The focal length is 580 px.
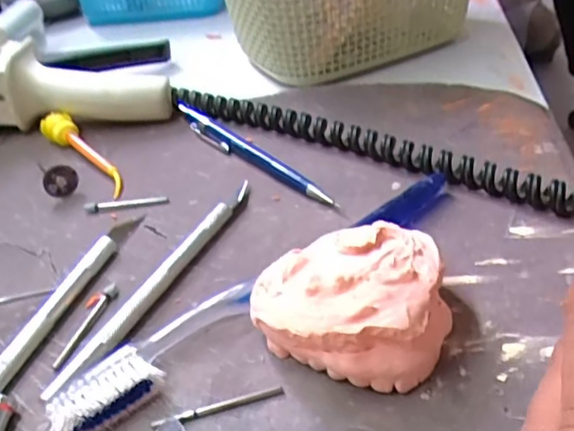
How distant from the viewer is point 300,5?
13.19 inches

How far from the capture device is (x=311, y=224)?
0.267 m

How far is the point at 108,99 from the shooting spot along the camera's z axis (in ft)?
1.133

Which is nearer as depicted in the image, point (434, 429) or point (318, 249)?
point (434, 429)

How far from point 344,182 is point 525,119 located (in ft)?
0.366

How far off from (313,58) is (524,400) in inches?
9.46

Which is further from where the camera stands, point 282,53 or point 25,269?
point 282,53

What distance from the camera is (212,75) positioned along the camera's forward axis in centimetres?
48.4

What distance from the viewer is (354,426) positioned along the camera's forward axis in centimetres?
18.4

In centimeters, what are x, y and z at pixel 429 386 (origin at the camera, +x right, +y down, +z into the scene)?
(4.7, 5.7, 19.2)

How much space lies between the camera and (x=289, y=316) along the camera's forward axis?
188 mm

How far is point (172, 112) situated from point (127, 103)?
27 millimetres

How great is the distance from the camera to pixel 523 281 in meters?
0.224

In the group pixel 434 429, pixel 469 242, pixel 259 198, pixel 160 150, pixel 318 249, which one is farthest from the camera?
pixel 160 150

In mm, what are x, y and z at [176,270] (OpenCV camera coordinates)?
(-47, 23, 246)

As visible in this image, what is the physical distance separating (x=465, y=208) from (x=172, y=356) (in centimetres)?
14.4

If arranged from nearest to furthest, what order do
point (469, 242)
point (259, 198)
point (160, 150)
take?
1. point (469, 242)
2. point (259, 198)
3. point (160, 150)

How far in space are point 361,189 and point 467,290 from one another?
8.1 centimetres

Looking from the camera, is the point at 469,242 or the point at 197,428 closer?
the point at 197,428

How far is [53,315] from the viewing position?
23.2cm

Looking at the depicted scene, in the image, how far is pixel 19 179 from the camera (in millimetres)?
327

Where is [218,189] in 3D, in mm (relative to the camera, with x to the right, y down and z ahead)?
(-35, -13, 296)

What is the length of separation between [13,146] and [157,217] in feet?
0.442
